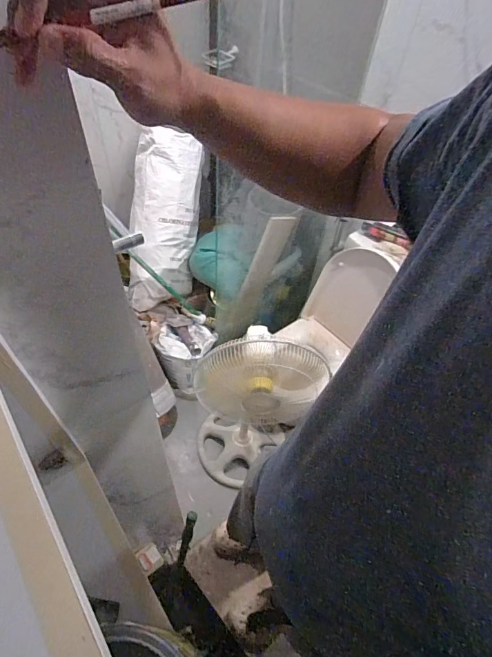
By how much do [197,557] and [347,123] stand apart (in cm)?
130.0

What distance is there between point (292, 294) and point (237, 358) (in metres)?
0.950

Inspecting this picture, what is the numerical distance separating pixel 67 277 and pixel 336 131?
318 mm

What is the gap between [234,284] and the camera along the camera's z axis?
1.873 metres

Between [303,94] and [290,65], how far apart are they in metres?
0.118

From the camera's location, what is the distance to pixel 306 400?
1.242m

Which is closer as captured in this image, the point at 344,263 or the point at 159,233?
the point at 344,263

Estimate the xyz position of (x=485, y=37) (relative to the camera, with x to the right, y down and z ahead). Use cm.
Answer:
(59.9, -74.2, 121.1)

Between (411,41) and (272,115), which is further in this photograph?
(411,41)

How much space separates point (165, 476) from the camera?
1628mm

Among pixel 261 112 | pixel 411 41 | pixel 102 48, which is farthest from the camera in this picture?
pixel 411 41

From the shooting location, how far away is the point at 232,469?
1.740 metres

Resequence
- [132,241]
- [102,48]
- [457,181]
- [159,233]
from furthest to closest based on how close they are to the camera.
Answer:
[159,233] > [132,241] > [457,181] > [102,48]

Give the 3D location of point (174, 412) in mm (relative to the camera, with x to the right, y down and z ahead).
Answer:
(-378, 445, 1866)

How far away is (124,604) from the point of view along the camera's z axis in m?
0.503

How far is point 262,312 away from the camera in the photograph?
6.597 ft

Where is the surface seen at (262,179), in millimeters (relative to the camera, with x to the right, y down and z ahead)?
(9, -144, 413)

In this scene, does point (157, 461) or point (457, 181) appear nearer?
point (457, 181)

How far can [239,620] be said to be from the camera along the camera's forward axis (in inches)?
42.79

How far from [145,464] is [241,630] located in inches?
29.93

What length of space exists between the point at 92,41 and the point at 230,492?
5.537ft

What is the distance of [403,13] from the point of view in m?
1.294

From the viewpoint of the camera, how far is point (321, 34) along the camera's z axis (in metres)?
1.542
